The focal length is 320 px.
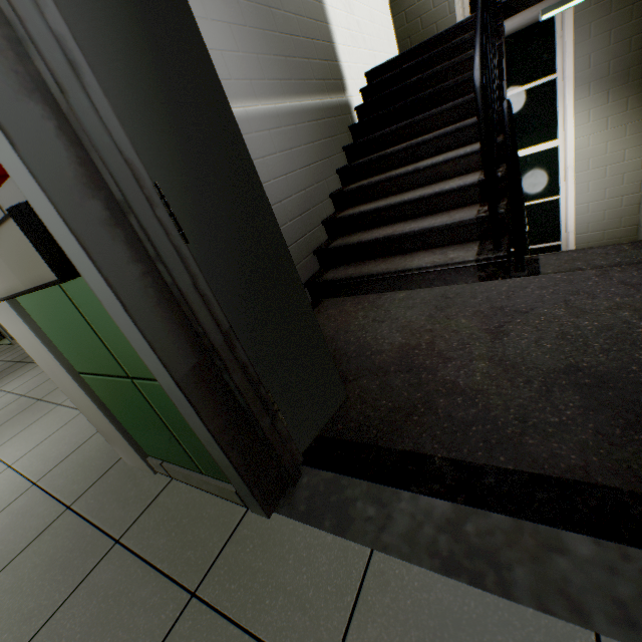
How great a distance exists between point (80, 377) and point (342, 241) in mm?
2113

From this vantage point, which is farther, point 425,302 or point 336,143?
point 336,143

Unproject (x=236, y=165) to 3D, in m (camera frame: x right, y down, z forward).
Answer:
(-0.28, -0.51, 1.05)

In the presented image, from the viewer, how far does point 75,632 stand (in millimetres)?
1026

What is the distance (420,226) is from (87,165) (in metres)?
2.10

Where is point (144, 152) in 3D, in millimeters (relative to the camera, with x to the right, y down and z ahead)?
(-465, -443, 847)

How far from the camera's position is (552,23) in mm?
4414

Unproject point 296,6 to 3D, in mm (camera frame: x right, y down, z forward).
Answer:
(-220, -2813, 2871)

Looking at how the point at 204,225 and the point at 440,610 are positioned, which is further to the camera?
the point at 204,225

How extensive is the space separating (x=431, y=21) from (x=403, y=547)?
660cm

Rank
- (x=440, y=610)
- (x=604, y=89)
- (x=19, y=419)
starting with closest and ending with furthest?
(x=440, y=610) → (x=19, y=419) → (x=604, y=89)

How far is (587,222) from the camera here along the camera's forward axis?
17.3ft

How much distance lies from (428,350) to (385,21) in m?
5.58

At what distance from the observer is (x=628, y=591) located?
0.69 meters

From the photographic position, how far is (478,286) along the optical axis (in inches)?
79.9

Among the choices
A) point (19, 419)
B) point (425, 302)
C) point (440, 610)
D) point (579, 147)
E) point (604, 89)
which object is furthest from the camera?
point (579, 147)

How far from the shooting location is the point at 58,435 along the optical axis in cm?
226

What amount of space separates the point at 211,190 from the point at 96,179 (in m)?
0.31

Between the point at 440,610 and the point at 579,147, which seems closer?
the point at 440,610

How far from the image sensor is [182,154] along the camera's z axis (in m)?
0.92

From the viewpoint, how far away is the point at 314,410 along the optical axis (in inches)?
54.1

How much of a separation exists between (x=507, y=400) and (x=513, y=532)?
49 cm

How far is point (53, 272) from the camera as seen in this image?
2.55 feet
